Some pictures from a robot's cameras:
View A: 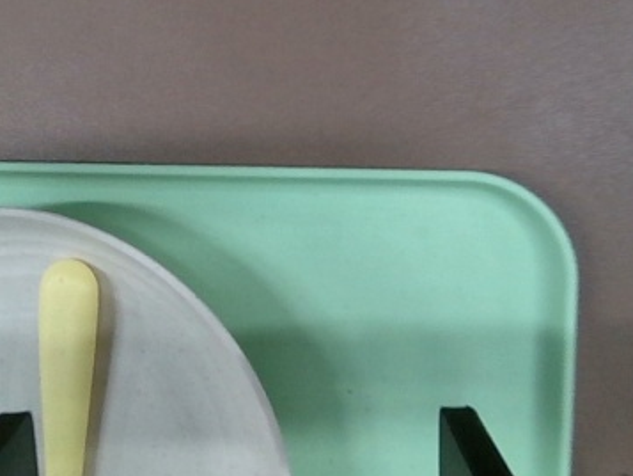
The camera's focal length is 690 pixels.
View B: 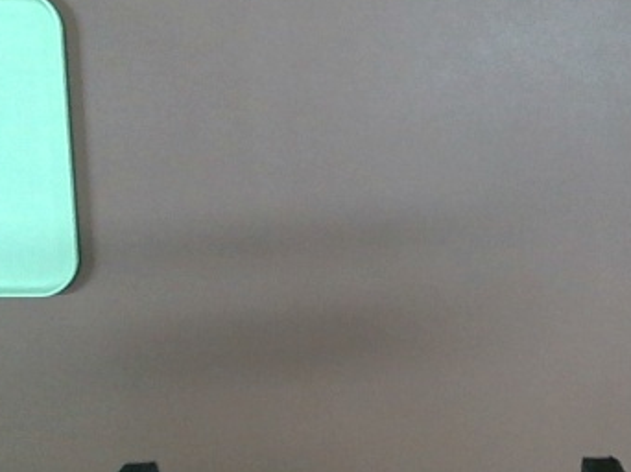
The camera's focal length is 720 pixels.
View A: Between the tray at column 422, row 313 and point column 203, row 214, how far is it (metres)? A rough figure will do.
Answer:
0.08
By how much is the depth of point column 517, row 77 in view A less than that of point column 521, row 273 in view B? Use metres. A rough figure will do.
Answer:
0.38
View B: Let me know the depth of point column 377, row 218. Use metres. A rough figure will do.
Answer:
0.62
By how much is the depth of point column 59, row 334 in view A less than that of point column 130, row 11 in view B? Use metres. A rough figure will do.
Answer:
0.39
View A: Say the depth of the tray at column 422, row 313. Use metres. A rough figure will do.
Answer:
0.24
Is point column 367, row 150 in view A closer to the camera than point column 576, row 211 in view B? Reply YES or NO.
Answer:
YES
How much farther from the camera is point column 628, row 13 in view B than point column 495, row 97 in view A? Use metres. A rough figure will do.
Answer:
0.33
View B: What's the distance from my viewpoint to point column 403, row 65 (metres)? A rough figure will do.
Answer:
0.60
